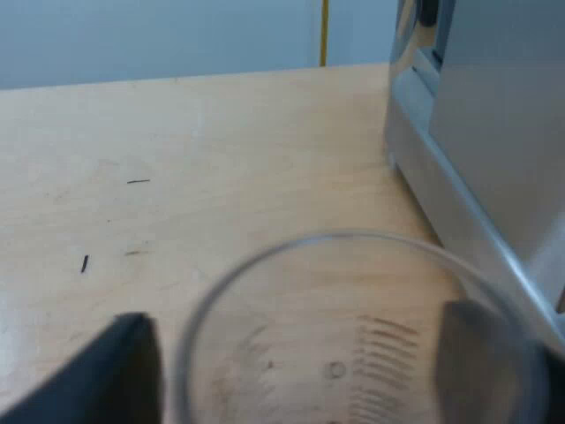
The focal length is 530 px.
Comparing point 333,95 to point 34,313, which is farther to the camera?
point 333,95

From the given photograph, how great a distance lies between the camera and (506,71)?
0.183 metres

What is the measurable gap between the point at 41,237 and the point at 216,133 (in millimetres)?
130

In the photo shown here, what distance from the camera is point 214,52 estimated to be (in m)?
0.881

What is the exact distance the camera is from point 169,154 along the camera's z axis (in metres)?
0.336

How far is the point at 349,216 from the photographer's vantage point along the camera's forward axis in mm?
284

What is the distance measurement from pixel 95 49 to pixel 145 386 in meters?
0.848

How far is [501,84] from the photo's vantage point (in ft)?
0.610

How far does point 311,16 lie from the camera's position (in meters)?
0.871

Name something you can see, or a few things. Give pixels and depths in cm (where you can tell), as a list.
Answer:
- measuring glass (353, 240)
- espresso machine (494, 132): 19.2 cm

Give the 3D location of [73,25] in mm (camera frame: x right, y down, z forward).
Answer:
(-328, -305, 821)

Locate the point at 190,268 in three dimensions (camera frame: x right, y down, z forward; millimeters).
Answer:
(-47, 21, 255)

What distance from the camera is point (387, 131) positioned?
313mm

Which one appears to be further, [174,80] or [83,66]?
[83,66]

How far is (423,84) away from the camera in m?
0.278

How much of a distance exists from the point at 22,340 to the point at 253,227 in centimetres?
11.7

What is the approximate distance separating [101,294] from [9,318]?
38 mm

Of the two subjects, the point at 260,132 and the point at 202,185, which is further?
the point at 260,132
